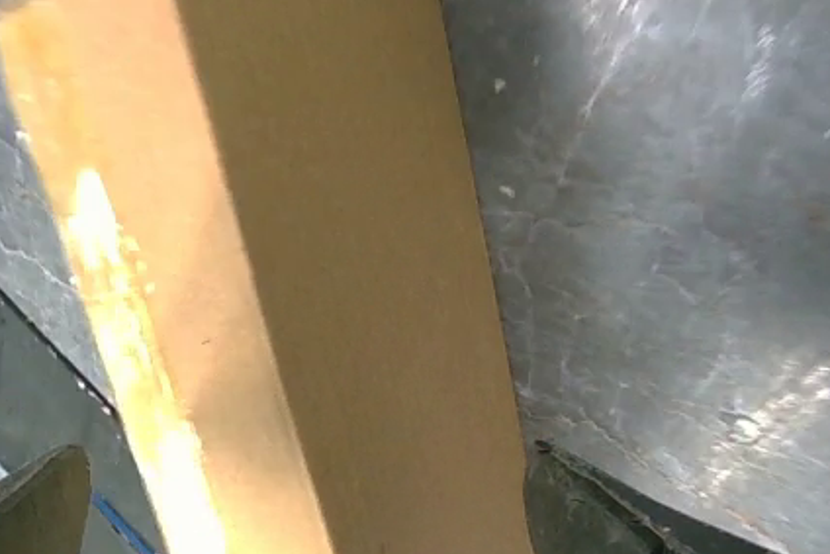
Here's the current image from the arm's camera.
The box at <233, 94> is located 6.9 cm from the end effector's fingertips.
